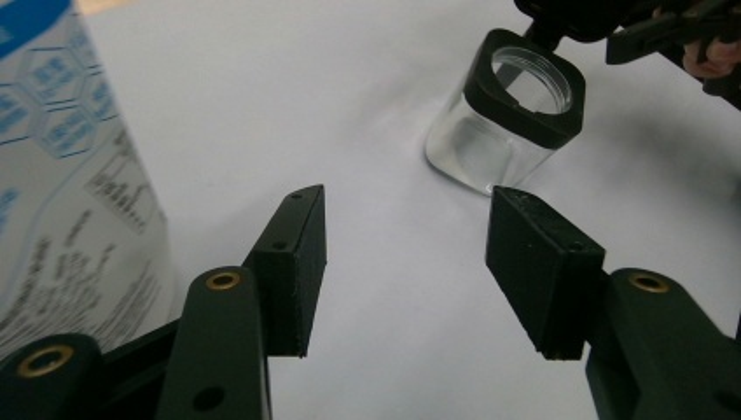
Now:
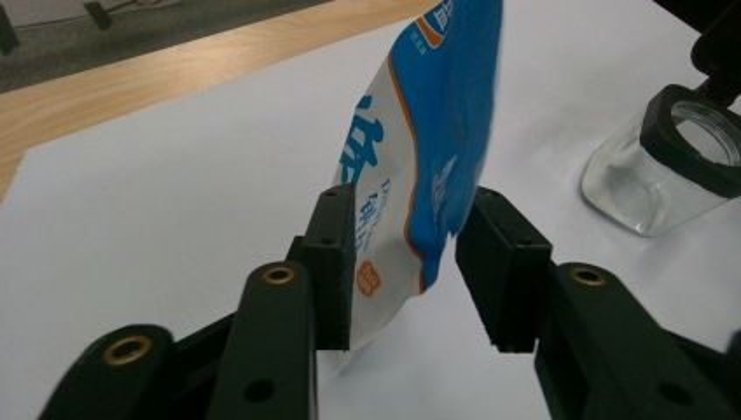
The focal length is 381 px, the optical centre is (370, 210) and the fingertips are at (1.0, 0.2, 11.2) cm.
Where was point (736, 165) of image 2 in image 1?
[560, 112]
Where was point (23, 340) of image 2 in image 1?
out of view
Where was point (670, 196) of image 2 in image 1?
[520, 150]
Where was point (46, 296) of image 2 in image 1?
out of view
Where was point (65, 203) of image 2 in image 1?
out of view
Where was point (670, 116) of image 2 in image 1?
[490, 66]
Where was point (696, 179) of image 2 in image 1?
[521, 132]
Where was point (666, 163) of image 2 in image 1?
[492, 118]
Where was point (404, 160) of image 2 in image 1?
out of view
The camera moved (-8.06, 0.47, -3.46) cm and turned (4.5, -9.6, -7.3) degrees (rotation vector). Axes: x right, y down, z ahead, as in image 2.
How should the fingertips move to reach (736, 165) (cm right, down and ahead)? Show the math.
Same point in image 1: (560, 112)
Lens distortion: small
Corrected for the turn = (560, 112) rotated by (-4.5, 9.6, 7.3) degrees = (654, 166)
Parallax in x = 654 − 736 = -82 px
Pixels from centre = 654 − 370 = 284 px
Depth = (focal length × move right − pixels from centre × move ahead) / parallax = (381 × (-8.06) − 284 × (-3.46)) / (-82) = (-3070.86 − (-982.64)) / (-82) = -2088.22 / (-82) = 25.5 cm
Right of the camera ≈ 24.8 cm
Down from the camera ≈ -3.0 cm
Offset = (right, down, depth) − fingertips = (24.8, -3.0, 25.5) − (1.0, 0.2, 11.2) = (23.8, -3.2, 14.3) cm
Between the fingers? no
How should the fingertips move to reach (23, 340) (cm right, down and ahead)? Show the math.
Same point in image 1: out of view, so can't triangulate
Estimated depth ≈ 18.8 cm
Right of the camera ≈ -17.3 cm
Down from the camera ≈ 6.5 cm
Offset = (right, down, depth) − fingertips = (-17.3, 6.5, 18.8) − (1.0, 0.2, 11.2) = (-18.3, 6.3, 7.6) cm
Between the fingers? no
